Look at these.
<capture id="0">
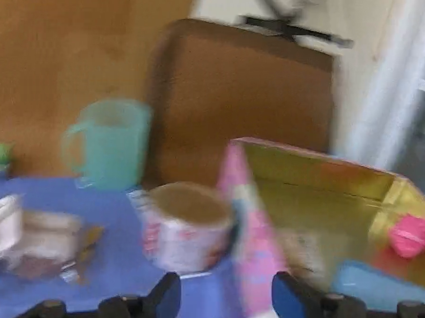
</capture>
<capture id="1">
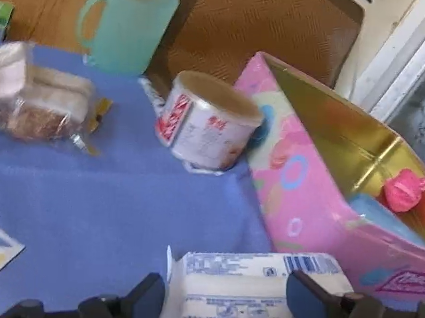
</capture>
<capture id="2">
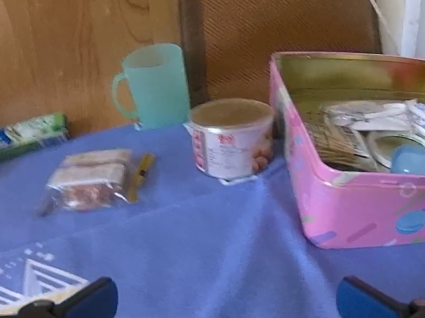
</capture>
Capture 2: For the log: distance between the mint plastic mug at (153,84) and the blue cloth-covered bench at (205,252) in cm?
25.9
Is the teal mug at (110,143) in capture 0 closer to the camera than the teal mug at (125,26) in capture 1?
Nope
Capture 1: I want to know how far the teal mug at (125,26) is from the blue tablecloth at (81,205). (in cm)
23.2
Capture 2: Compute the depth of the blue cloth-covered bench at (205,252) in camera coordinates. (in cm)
25.8
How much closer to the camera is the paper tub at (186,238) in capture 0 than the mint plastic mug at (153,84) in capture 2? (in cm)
11.6
